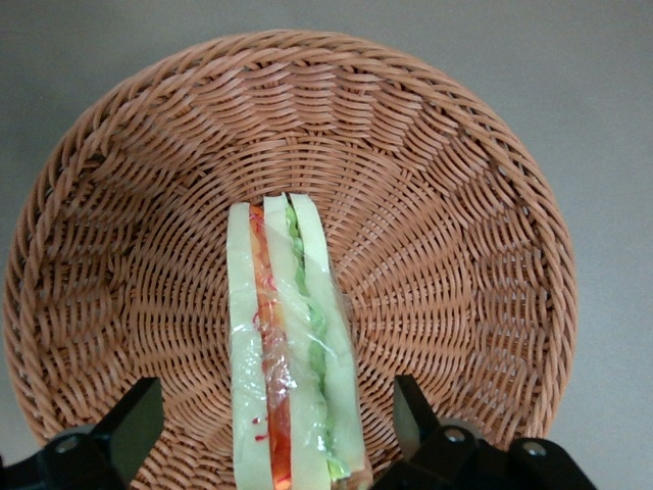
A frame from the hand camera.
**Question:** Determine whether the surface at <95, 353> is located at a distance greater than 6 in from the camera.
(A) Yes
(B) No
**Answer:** (A) Yes

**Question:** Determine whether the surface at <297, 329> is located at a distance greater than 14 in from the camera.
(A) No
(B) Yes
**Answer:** (A) No

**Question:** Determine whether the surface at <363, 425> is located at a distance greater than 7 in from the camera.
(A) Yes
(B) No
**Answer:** (A) Yes

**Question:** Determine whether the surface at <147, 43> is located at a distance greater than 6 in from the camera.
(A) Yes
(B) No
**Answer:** (A) Yes

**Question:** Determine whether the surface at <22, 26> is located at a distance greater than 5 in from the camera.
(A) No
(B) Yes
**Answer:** (B) Yes

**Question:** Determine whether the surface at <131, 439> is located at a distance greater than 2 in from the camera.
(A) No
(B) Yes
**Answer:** (B) Yes

